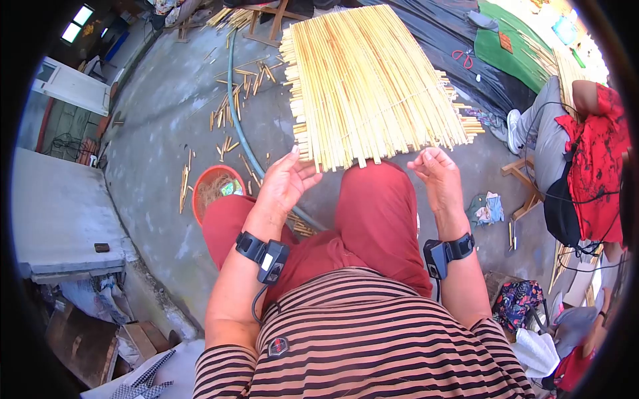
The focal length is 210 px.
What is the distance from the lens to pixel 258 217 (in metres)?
0.32

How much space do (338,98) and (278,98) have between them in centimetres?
50.9

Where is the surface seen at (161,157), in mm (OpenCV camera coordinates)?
(-949, -247, 896)

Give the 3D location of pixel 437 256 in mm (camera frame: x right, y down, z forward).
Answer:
(175, 89, 275)

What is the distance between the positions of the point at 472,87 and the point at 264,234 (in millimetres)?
1064

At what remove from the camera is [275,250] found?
0.934ft

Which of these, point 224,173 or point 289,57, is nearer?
point 289,57

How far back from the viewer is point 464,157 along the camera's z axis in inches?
27.22

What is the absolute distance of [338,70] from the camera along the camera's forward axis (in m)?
0.44

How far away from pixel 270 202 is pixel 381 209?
187mm

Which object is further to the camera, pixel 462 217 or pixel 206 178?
pixel 206 178

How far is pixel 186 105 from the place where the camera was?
0.89 m

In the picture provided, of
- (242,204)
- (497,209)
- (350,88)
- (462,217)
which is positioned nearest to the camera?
(462,217)

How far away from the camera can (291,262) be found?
424 mm

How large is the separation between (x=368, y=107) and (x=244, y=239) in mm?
357

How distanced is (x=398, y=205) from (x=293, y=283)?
252 millimetres

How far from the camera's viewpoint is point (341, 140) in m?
0.38

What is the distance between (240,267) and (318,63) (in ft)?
1.66

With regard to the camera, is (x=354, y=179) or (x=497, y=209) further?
(x=497, y=209)

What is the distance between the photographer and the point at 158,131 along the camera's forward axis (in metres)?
0.93

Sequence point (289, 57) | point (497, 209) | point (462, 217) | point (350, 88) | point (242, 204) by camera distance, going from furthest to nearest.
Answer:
point (497, 209) → point (289, 57) → point (350, 88) → point (242, 204) → point (462, 217)

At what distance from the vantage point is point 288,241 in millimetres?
460

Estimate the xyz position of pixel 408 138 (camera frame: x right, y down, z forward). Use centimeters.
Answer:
(17.3, -12.6, 38.3)
